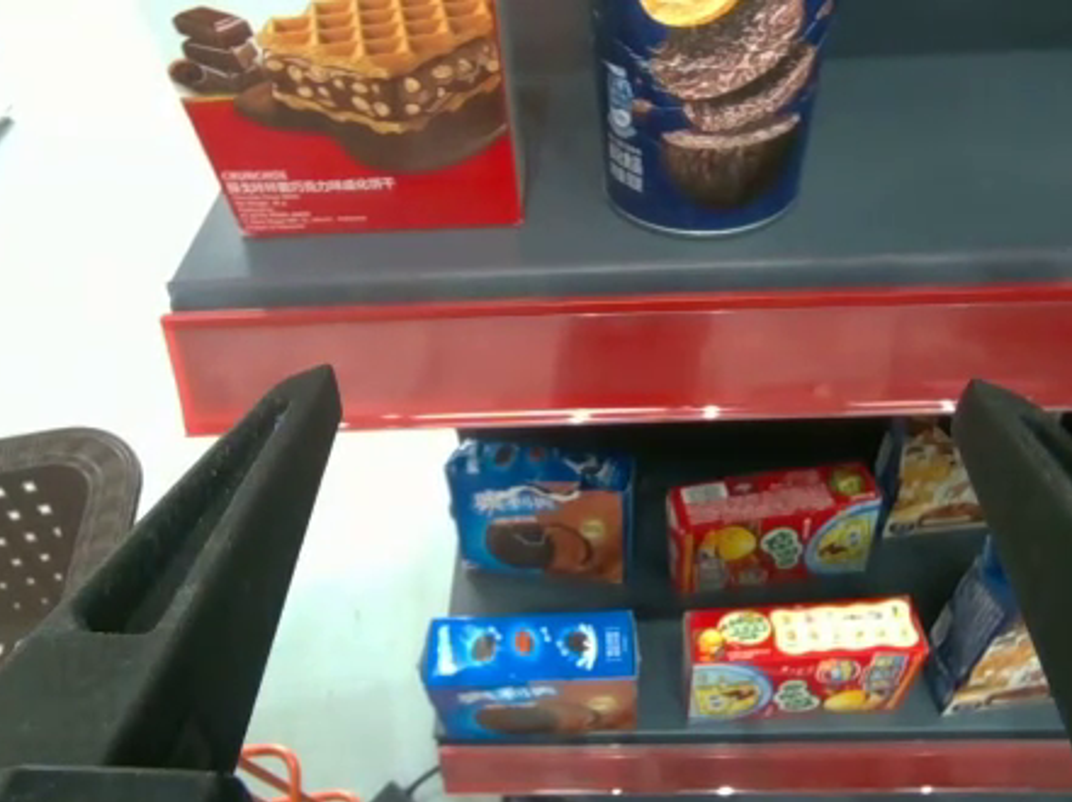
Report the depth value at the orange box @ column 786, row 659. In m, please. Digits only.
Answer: 0.460
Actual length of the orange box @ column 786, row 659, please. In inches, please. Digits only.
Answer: 5.6
